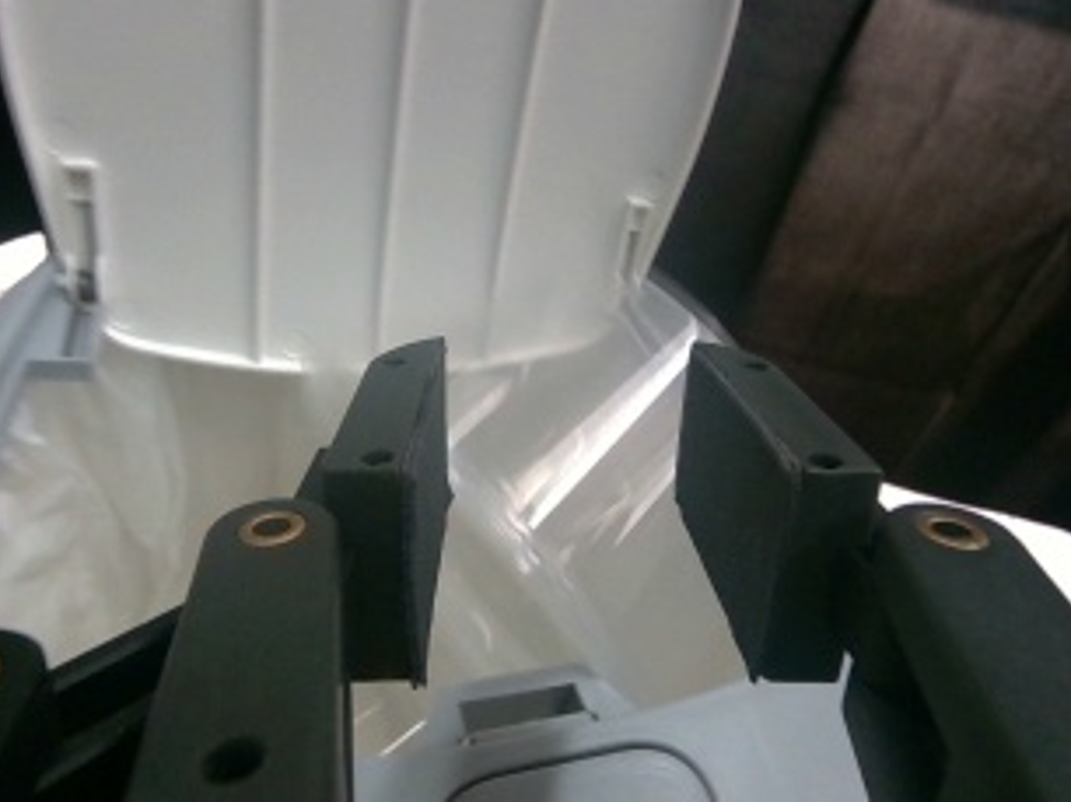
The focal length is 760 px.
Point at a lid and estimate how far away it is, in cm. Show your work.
Position in the image: (358, 152)
Endpoints: (29, 164), (687, 164)
Size in the image = 687 - 29 = 658 px
True size ≈ 16.4 cm
Depth = focal length · true size / size in the image = 760 · 16.4 / 658 = 18.9 cm
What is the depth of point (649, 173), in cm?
21.5
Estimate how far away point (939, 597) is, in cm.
6.1
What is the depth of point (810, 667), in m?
0.082
